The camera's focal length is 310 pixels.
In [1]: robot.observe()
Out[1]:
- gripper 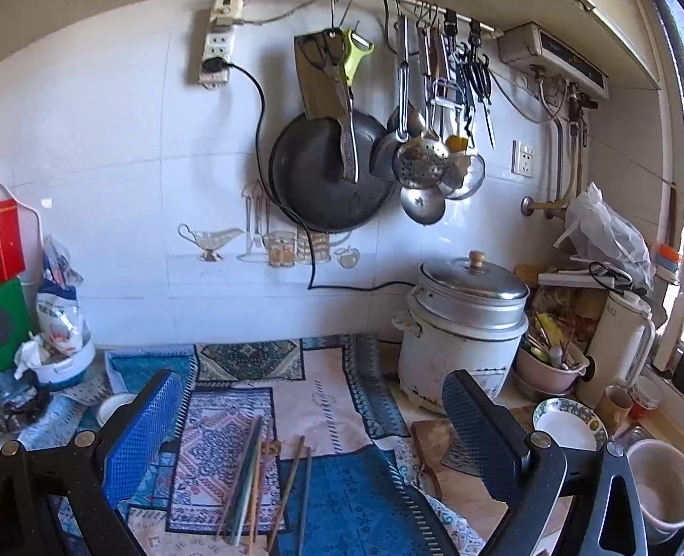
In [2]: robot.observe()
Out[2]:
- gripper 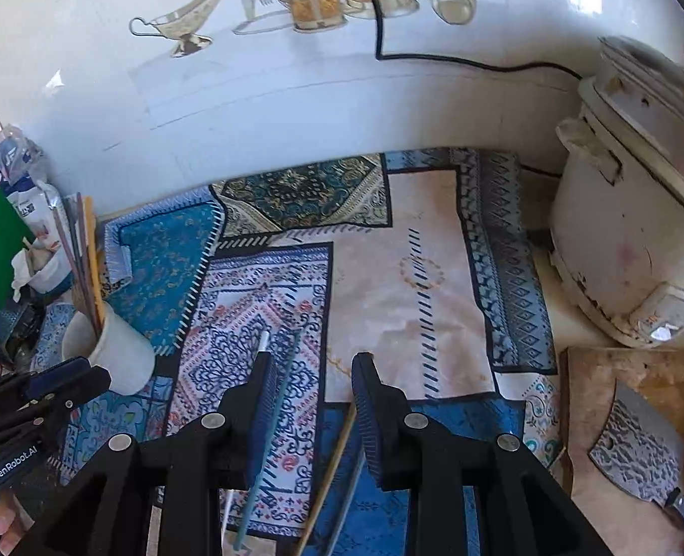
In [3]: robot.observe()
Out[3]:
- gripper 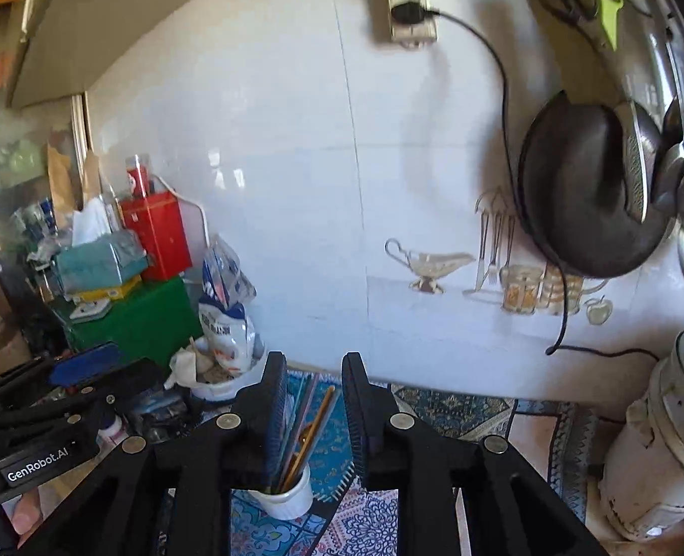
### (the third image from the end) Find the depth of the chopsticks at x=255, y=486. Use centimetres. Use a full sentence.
The estimated depth of the chopsticks at x=255, y=486 from the camera is 37.2 cm.

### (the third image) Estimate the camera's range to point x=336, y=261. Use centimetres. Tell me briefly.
The camera depth at point x=336, y=261 is 51.0 cm.

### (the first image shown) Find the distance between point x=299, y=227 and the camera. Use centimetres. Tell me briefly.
The depth of point x=299, y=227 is 61.2 cm.

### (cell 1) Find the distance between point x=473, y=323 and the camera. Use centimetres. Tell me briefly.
Point x=473, y=323 appears at a camera distance of 49.0 cm.

